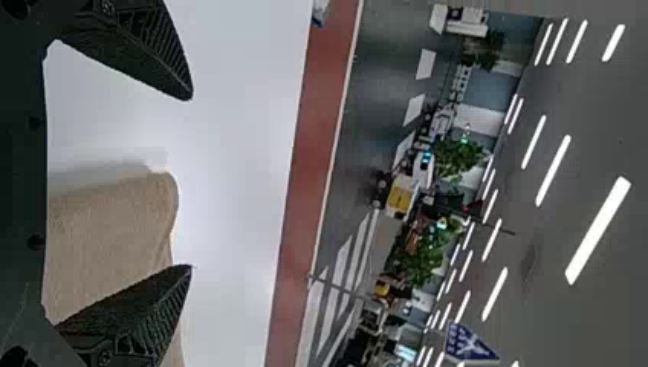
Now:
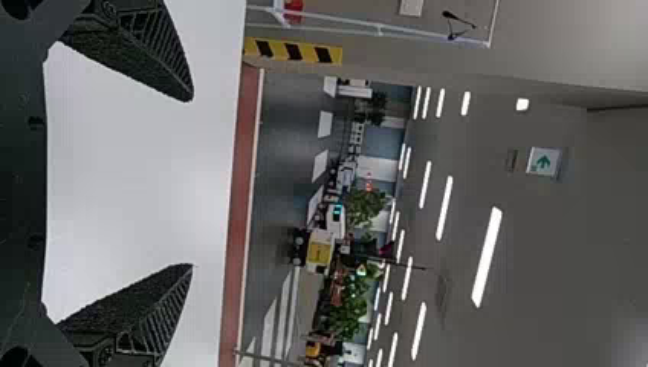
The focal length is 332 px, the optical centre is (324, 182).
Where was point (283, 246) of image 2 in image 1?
[365, 187]
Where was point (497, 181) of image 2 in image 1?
[633, 146]
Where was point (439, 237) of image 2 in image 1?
[538, 203]
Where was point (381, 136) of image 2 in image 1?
[489, 84]
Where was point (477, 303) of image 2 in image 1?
[571, 280]
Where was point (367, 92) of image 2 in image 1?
[481, 30]
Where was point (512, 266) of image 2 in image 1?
[628, 249]
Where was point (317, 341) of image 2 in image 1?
[387, 282]
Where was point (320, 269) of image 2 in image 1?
[399, 216]
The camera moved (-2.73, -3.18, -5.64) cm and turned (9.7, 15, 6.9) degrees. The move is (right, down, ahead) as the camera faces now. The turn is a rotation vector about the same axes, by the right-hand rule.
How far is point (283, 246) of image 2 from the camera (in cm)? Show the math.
Same point in image 1: (365, 187)
Lens distortion: small
Corrected for the turn = (365, 187) rotated by (-9.7, -15, -6.9) degrees = (281, 244)
Shift in x = 281 - 283 = -2 px, too small to triangulate
Estimated depth ~ 516.9 cm
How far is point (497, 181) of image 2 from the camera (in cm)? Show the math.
Same point in image 1: (633, 146)
Lens distortion: small
Corrected for the turn = (633, 146) rotated by (-9.7, -15, -6.9) degrees = (496, 178)
Shift in y = 178 - 181 = -3 px, too small to triangulate
Estimated depth ~ 413.5 cm
